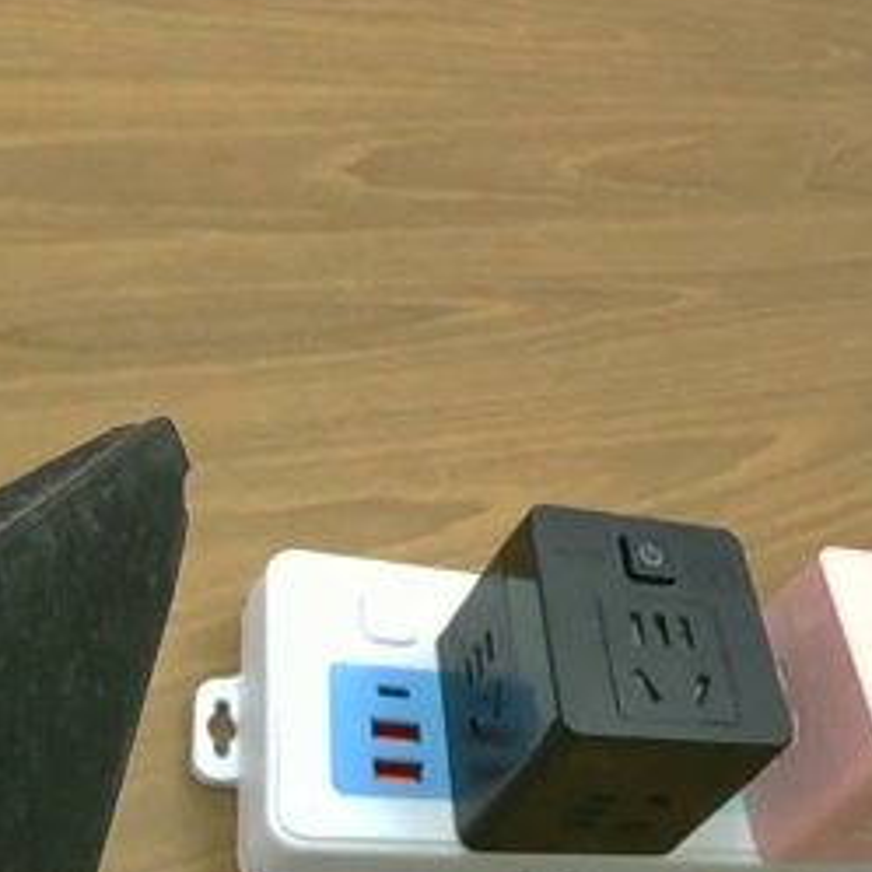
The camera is 12.6 in above the tabletop.
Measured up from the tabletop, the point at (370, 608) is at 1.3 in.
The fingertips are 8.5 in off the tabletop.
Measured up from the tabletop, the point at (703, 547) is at 3.5 in.
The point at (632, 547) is 3.6 in above the tabletop.
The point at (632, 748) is 3.3 in above the tabletop.
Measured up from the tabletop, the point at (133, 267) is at 0.0 in.
